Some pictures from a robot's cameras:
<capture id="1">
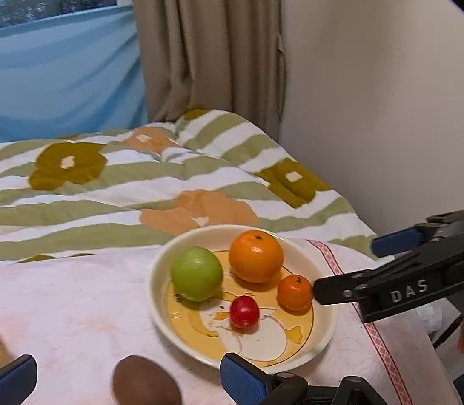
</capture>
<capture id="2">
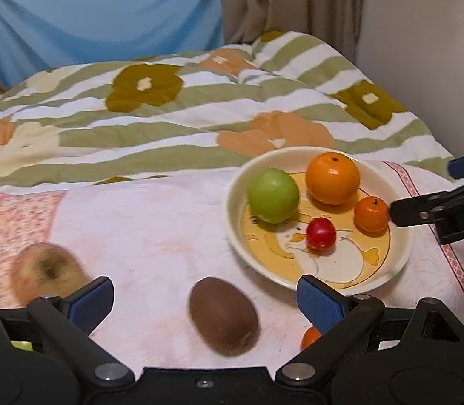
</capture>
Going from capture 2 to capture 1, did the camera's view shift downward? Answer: no
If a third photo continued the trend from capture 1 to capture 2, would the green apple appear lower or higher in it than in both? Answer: higher
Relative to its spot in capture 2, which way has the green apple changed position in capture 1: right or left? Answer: left
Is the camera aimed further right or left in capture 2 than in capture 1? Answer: left
